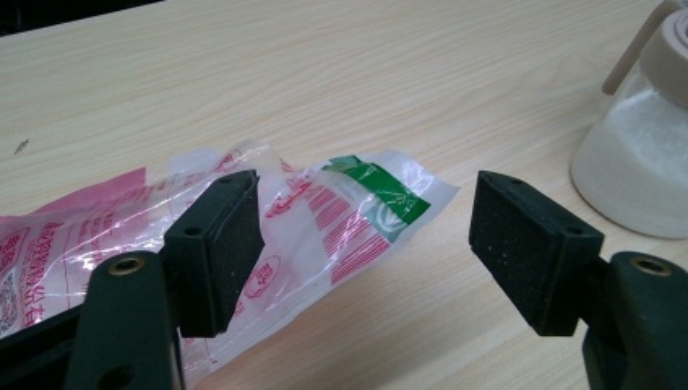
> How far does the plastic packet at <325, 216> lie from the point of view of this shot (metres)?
0.141 metres
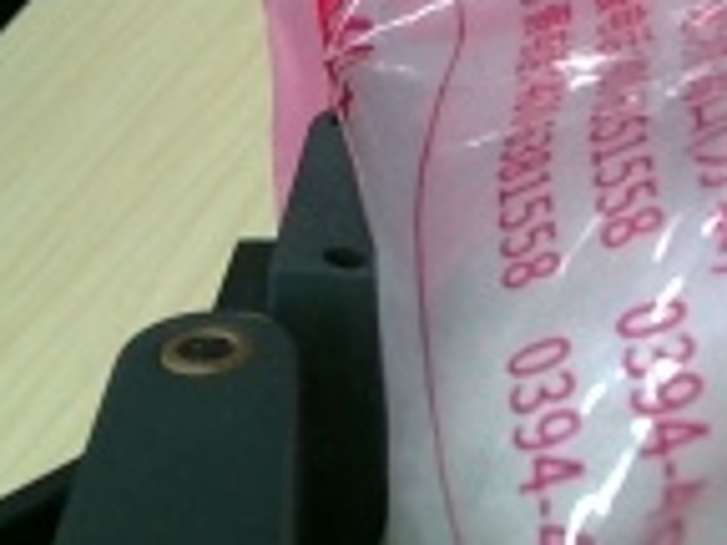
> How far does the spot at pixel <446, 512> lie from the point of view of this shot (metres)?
0.076 metres
